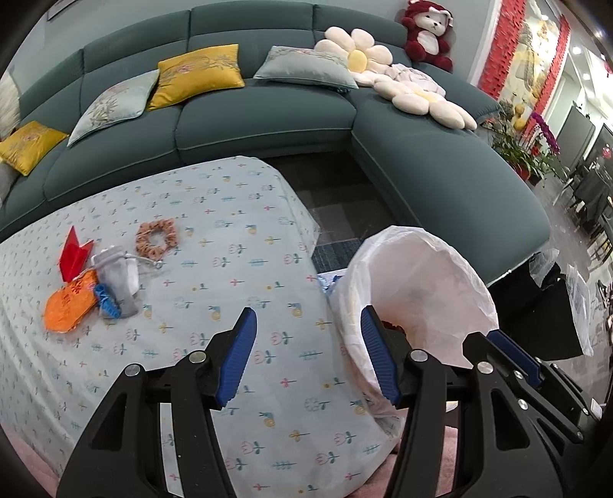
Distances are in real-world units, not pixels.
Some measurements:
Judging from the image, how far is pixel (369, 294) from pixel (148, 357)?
279 mm

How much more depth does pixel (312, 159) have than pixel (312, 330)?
941 mm

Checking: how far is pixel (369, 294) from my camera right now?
264 mm

